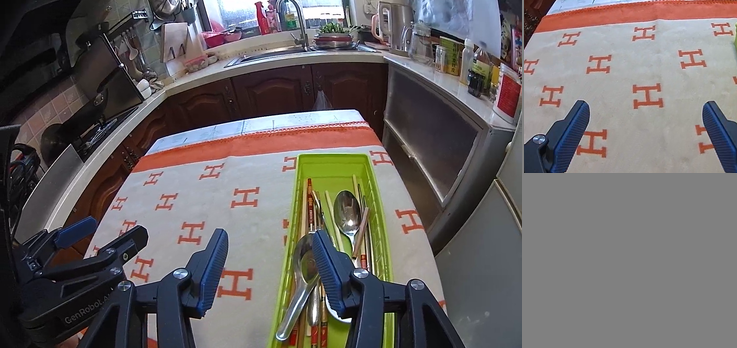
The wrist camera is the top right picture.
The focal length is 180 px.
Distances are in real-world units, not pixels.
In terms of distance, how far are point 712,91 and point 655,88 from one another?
95 mm

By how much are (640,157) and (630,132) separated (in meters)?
0.041

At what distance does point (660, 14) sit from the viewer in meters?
0.399

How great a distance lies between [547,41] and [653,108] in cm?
31.0

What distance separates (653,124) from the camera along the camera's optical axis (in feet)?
0.858

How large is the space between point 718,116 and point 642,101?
0.634ft

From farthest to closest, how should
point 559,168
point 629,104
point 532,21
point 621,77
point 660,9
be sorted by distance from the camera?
point 532,21
point 660,9
point 621,77
point 629,104
point 559,168

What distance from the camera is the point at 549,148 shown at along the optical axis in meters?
0.077

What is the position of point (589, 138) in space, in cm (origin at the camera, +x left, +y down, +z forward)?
(6.3, 8.1, 26.3)

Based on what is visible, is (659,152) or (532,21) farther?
(532,21)

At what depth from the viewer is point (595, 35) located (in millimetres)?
389

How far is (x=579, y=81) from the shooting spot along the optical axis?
325 mm

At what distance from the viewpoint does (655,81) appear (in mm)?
302

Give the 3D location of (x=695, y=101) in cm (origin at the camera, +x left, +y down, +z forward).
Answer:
(-10.1, 2.5, 27.1)

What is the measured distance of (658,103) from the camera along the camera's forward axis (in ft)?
0.914

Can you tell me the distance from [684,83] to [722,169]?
0.154 meters

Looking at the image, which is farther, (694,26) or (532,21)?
(532,21)

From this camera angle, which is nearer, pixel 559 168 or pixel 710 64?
pixel 559 168

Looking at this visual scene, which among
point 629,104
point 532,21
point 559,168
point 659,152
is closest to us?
point 559,168

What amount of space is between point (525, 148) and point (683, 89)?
10.00 inches

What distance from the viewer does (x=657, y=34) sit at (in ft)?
1.198

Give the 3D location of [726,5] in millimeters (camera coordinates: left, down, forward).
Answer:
(-256, -210, 396)

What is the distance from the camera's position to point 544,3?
671 mm
